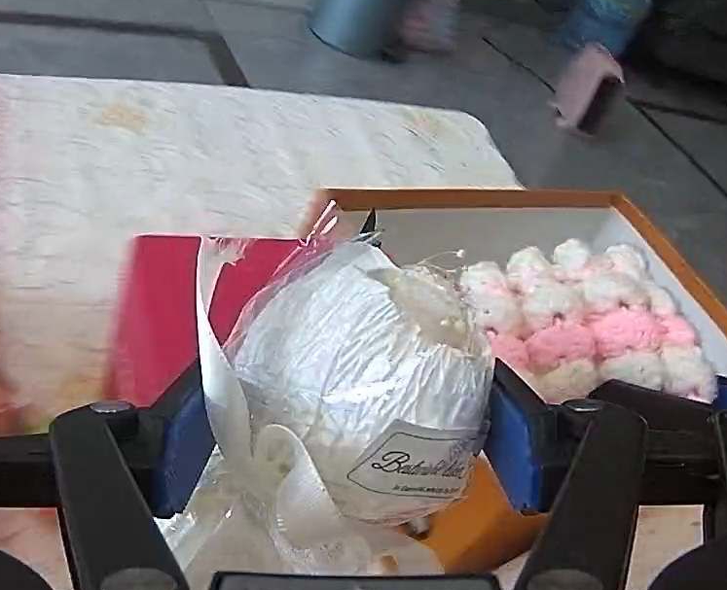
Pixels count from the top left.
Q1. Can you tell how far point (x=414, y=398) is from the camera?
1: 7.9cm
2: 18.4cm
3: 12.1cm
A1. 3

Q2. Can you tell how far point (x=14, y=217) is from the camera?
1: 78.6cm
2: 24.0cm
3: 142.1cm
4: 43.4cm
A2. 4

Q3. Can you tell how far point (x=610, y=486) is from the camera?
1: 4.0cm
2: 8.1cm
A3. 2

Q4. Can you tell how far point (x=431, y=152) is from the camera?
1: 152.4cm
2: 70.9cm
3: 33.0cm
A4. 2

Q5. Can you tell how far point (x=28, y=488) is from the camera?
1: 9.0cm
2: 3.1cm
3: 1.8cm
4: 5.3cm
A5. 1

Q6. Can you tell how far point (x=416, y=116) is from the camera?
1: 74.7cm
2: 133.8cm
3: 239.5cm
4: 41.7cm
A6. 1

